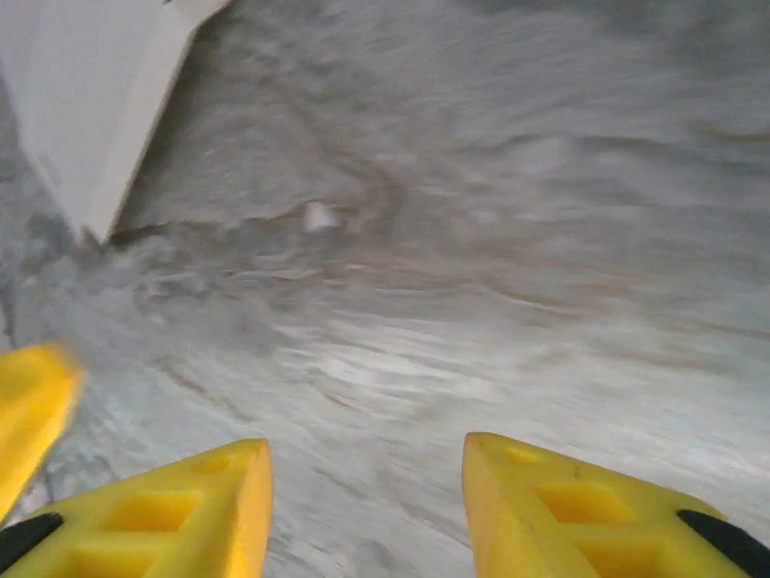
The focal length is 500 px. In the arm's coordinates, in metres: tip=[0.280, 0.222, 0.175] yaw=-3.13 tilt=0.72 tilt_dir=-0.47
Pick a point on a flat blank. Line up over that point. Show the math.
Flat blank: pixel (79, 78)
Spot straight below the gripper: (588, 311)
Gap right in the picture: about -0.352 m
Gap up in the picture: about 0.148 m
Picture right, in the arm's axes = (cos(yaw), sin(yaw)) = (cos(-3.13), sin(-3.13)) = (-1.000, -0.012)
Picture up, in the arm's axes = (-sin(yaw), cos(yaw)) = (0.012, -1.000)
Move = gap right * picture right + gap up * picture up = -0.352 * (-1.000, -0.012) + 0.148 * (0.012, -1.000) = (0.354, -0.144) m
New position = tip + move = (0.280, 0.222) + (0.354, -0.144) = (0.634, 0.078) m
Length of the move = sqrt(0.354^2 + (-0.144)^2) = 0.382 m
Lined up before moving (within 0.02 m)? 0.382 >= 0.02, so no
